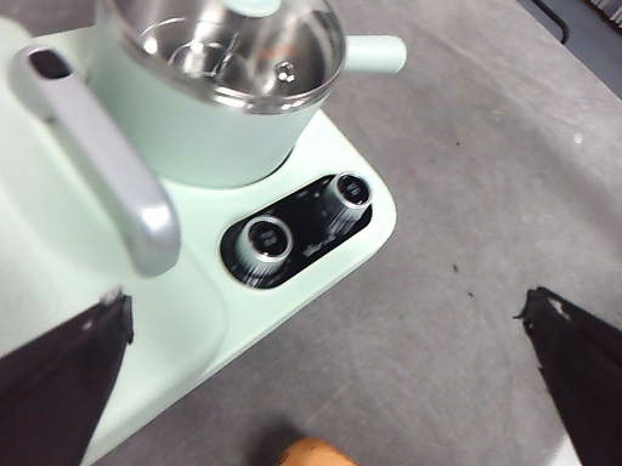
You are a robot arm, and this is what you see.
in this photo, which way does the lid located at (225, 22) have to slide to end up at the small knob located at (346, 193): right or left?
Right.

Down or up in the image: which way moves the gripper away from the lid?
Down.

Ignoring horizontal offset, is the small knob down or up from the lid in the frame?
Down.

